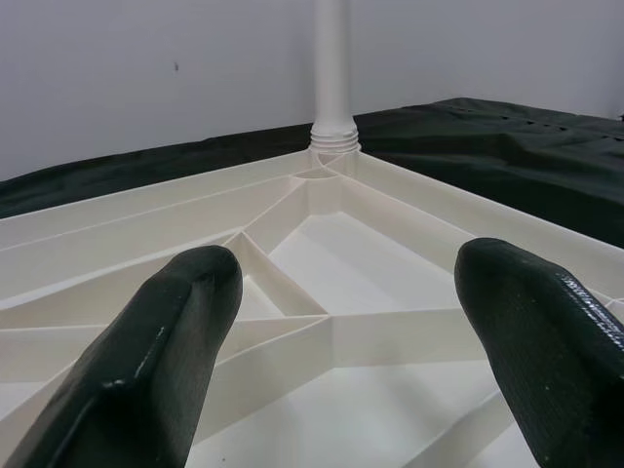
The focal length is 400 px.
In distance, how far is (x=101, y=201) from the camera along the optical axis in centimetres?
28.6

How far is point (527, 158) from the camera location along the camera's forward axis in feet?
1.45

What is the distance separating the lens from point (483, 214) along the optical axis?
272mm

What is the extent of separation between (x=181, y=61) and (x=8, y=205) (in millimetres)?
256

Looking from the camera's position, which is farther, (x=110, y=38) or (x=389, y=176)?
(x=110, y=38)

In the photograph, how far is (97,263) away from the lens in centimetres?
27.3

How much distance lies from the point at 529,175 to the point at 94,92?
1.590 ft

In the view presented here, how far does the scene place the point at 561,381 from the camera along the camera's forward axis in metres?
0.07

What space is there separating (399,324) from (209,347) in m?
0.11

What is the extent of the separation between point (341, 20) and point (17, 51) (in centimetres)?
34.2

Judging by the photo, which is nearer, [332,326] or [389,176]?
[332,326]

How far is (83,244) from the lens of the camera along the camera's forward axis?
0.26m

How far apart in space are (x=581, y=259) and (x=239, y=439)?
0.671 feet

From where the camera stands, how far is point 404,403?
176 mm

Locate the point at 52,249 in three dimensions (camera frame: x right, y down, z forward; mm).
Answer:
(-170, 10, 255)

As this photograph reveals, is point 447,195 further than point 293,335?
Yes

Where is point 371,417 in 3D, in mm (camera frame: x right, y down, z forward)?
(23, 78, 170)

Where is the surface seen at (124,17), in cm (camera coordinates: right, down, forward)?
(-22.0, -24.8, 45.4)

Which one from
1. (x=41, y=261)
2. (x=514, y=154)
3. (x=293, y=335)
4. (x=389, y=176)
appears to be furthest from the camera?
(x=514, y=154)

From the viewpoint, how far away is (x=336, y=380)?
19.0cm

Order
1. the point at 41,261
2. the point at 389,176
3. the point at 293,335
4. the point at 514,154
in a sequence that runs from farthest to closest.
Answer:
the point at 514,154, the point at 389,176, the point at 41,261, the point at 293,335

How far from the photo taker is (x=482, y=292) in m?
0.09

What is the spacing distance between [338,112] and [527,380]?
1.089 ft
